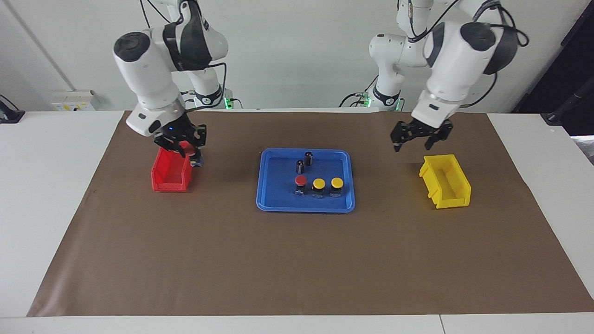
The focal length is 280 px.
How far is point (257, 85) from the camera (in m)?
1.90
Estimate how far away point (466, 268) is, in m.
0.86
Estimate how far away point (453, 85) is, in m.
0.58
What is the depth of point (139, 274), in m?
0.84
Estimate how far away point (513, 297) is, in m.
0.82
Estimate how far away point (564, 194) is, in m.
1.04
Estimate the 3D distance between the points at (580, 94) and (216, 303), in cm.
157.0
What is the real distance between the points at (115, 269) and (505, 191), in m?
1.32
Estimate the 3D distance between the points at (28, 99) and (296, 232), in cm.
214.1
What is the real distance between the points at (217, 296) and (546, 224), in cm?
109.7
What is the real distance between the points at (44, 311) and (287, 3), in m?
1.56
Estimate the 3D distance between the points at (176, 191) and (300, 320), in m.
0.58
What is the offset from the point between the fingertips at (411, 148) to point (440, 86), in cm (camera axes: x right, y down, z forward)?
-2.7, -11.3, -21.8
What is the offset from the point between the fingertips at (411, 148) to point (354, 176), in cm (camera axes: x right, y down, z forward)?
-11.1, 8.7, 24.4
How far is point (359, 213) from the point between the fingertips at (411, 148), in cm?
28.6
